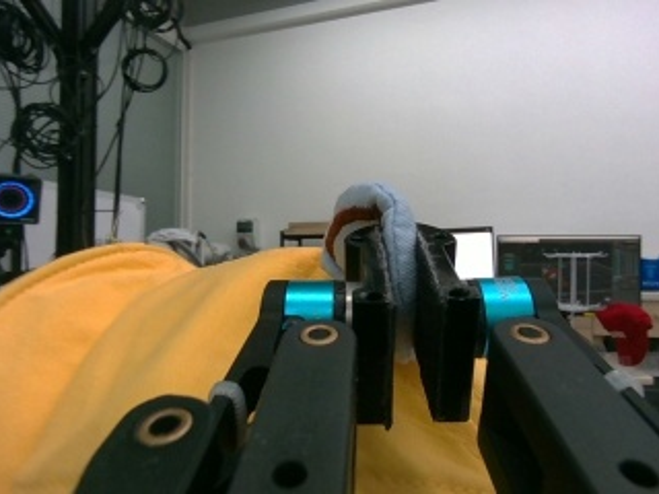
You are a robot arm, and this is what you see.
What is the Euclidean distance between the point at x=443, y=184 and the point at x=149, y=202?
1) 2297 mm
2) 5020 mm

1) 2297 mm

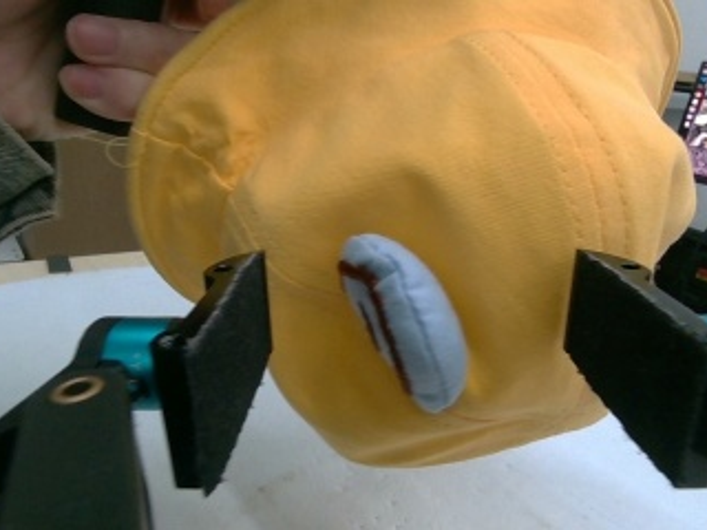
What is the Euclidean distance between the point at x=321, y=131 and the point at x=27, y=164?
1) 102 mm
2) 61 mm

1) 102 mm

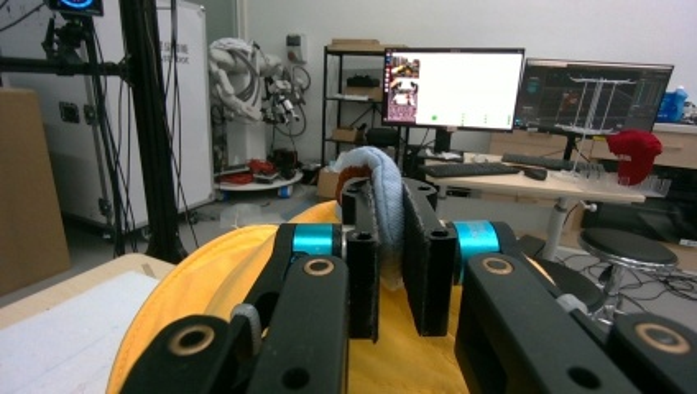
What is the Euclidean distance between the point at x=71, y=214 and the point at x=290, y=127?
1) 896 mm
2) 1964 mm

2) 1964 mm

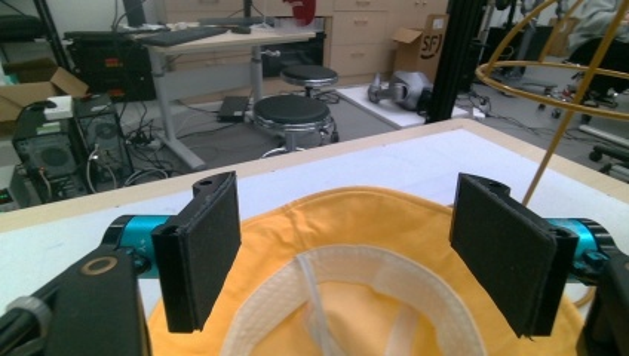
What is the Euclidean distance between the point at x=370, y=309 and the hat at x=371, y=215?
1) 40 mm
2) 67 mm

2) 67 mm

